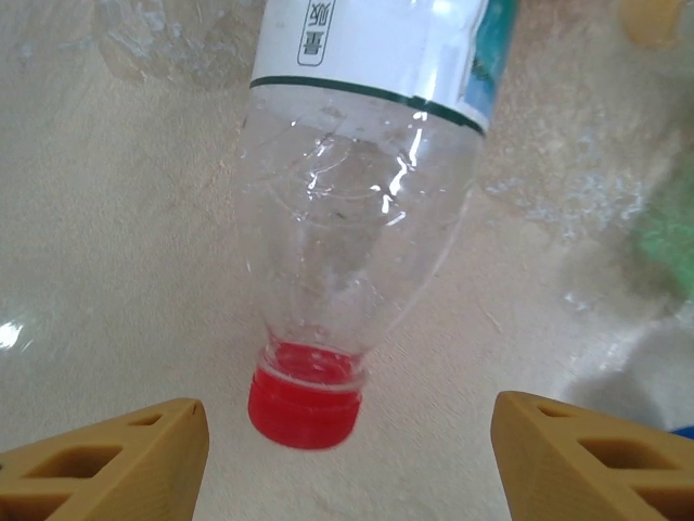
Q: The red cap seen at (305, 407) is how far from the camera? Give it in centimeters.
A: 10.8
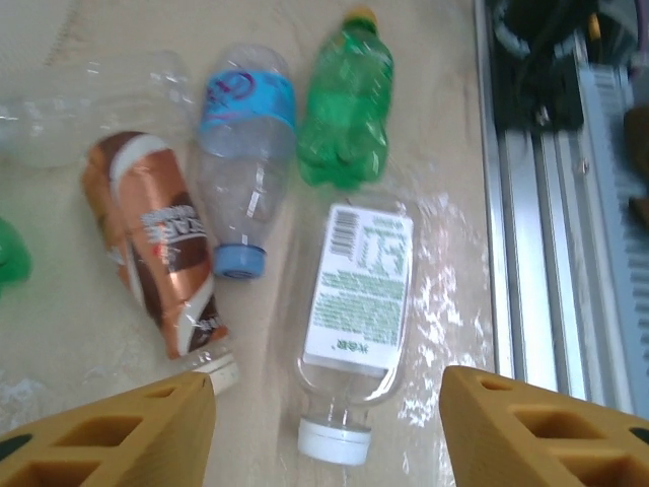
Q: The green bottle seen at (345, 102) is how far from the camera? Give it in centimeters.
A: 25.9
